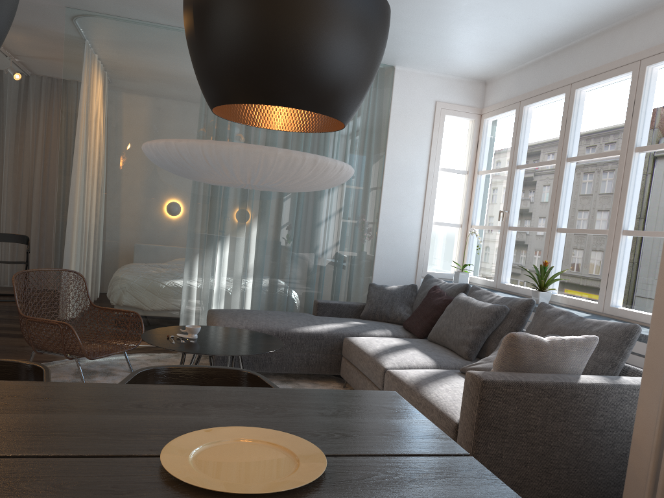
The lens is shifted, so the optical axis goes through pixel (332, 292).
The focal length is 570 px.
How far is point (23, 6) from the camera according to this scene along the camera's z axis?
4.76m

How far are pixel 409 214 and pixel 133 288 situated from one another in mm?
2672

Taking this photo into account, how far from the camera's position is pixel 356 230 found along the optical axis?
5.51 metres

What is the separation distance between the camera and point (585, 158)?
4149 mm

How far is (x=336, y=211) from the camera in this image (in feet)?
17.9

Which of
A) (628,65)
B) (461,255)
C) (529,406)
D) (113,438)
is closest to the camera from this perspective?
(113,438)

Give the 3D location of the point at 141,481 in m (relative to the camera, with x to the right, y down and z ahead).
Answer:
(-0.37, 0.37, 1.11)

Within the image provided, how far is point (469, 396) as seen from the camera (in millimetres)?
2453

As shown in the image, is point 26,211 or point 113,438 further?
point 26,211

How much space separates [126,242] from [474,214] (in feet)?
64.7

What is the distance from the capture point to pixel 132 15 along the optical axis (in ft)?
15.5

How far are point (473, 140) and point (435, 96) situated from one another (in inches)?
22.4

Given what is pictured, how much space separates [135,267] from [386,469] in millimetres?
4253

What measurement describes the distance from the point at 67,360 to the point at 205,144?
85.4 inches

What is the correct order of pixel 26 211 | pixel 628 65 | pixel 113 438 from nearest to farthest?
1. pixel 113 438
2. pixel 628 65
3. pixel 26 211

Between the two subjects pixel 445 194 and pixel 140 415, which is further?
pixel 445 194

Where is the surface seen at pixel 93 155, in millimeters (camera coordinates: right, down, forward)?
(-2027, -1155, 4864)

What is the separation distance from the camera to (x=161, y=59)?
16.1 ft

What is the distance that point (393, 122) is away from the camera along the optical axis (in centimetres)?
547

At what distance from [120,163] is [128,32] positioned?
109 cm

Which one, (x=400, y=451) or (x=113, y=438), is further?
(x=400, y=451)

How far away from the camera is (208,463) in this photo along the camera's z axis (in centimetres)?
122

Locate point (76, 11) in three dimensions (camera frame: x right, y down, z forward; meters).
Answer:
(-2.10, -2.30, 4.70)
